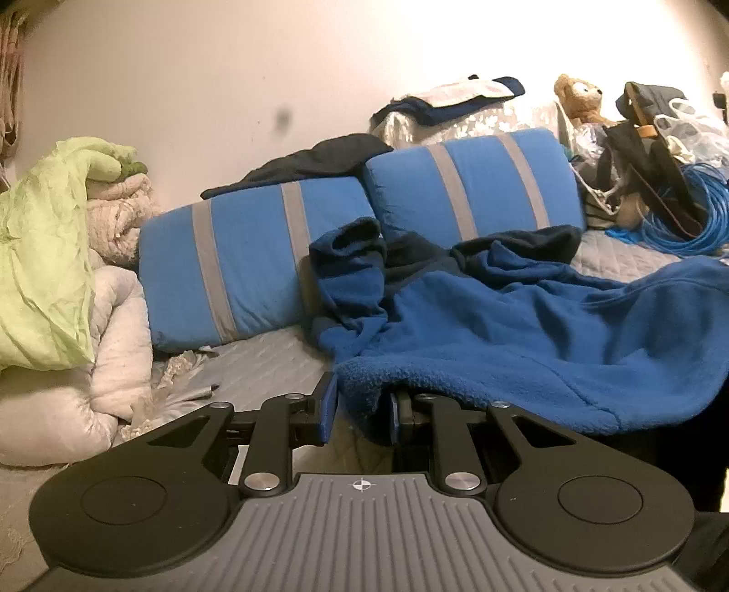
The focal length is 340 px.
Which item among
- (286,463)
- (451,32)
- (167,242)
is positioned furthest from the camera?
(451,32)

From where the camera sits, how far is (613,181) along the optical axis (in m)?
0.685

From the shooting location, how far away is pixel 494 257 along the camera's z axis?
0.595 meters

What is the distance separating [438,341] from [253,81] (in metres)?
0.995

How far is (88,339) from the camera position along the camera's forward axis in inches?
13.19

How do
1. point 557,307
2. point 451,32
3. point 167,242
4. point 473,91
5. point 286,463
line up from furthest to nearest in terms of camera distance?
point 451,32
point 473,91
point 167,242
point 557,307
point 286,463

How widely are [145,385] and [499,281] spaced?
67.2cm

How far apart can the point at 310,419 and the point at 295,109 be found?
1.072 m

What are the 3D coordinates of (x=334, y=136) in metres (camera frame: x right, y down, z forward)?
(-0.087, -0.527, 0.965)

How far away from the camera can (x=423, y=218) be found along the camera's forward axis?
0.714 metres

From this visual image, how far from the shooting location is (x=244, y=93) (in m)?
0.884

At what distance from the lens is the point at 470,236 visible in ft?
2.351

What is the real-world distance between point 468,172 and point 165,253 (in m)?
0.709

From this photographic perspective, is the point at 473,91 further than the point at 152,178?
No

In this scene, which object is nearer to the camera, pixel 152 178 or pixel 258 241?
pixel 258 241

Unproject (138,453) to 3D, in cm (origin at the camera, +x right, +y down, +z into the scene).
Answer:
(-5.3, 3.5, 6.0)

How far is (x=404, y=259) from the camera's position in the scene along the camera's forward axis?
624 mm

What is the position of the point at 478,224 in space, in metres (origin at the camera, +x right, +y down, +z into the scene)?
(0.265, -0.180, 0.716)

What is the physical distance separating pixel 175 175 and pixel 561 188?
116.3 centimetres

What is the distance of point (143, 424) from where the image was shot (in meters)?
0.399

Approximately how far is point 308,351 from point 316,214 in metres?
0.296

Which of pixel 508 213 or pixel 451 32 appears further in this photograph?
pixel 451 32

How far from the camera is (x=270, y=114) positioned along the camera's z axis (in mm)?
921
